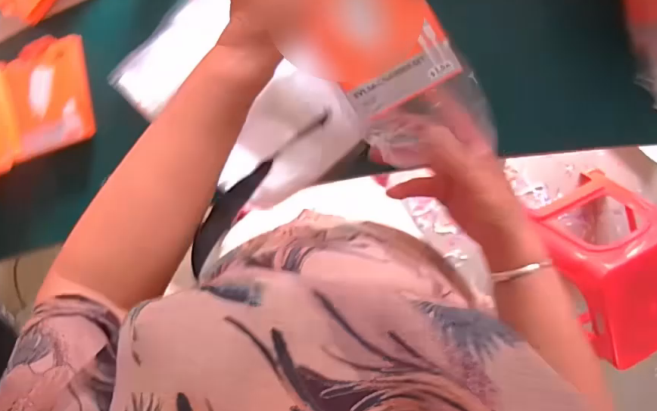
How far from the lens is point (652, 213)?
1.18 meters

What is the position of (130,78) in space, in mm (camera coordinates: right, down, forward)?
(-225, -156, 495)

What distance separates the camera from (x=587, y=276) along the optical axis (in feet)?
3.20

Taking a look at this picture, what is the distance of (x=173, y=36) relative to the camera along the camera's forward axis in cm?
48.6

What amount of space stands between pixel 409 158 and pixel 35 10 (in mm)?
481

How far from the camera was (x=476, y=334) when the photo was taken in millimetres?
227

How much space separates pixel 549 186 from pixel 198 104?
4.620 feet

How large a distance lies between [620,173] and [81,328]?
1707mm

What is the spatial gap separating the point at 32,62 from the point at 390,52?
1.402 feet

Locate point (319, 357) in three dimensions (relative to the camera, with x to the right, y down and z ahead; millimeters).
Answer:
(-4, 71, 209)

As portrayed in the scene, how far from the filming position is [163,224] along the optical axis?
0.981ft

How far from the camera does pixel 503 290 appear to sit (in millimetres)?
386

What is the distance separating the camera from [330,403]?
7.66 inches

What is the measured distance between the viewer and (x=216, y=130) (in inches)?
11.92

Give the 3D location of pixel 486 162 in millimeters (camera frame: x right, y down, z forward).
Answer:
(131, -39, 374)

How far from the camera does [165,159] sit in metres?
0.29
